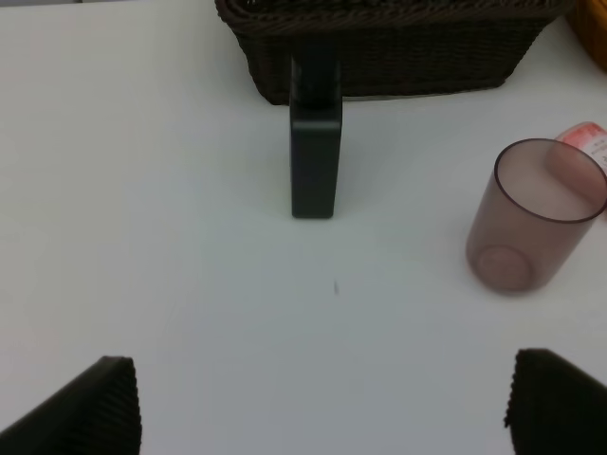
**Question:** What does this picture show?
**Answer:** A white tabletop seen from above, with a dark woven basket, a black rectangular object, a see-through pinkish cup and parts of a few other items, and dark gripper tips at the bottom corners.

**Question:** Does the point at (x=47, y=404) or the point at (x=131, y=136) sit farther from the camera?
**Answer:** the point at (x=131, y=136)

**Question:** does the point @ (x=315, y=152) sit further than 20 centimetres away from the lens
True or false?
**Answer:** true

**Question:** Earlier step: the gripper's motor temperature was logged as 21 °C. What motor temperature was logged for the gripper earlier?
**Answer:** 21 °C

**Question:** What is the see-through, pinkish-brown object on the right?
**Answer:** It is an empty-looking tumbler or cup.

